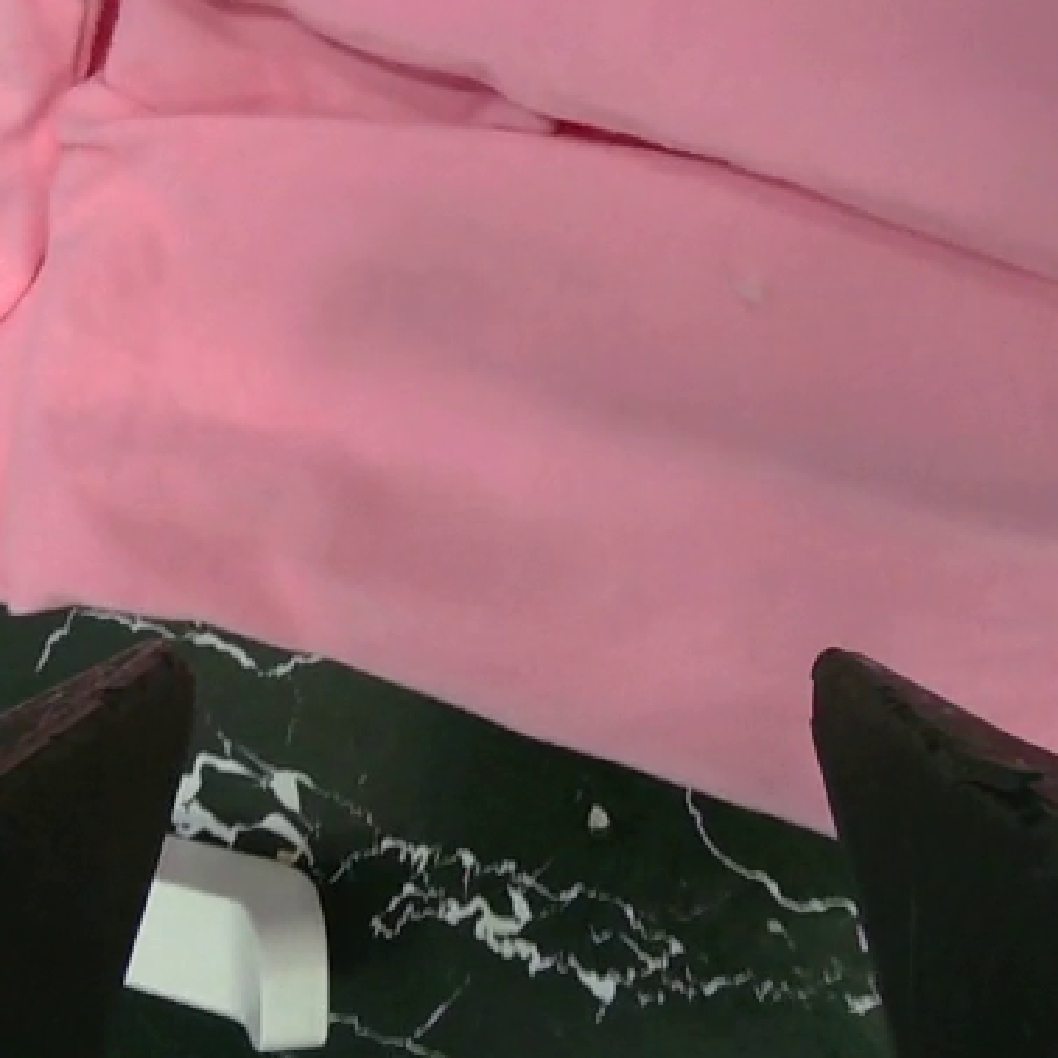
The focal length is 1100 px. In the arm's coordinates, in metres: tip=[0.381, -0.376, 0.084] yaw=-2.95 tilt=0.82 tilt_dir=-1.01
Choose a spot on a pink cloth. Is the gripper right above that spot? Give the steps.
Pink cloth: pixel (270, 278)
Where the gripper would land: (615, 604)
Offset right in the image ≈ -0.070 m
Offset up in the image ≈ 0.060 m
Image right, in the arm's axes = (cos(yaw), sin(yaw)) = (cos(-2.95), sin(-2.95)) = (-0.982, -0.190)
Image up, in the arm's axes = (-sin(yaw), cos(yaw)) = (0.190, -0.982)
Move = offset right * image right + offset up * image up = -0.070 * (-0.982, -0.190) + 0.060 * (0.190, -0.982) = (0.080, -0.046) m
Target = tip + move = (0.381, -0.376) + (0.080, -0.046) = (0.461, -0.422) m
Length of the move = sqrt(0.080^2 + (-0.046)^2) = 0.092 m
Lined up (within 0.02 m)? 0.092 >= 0.02, so no
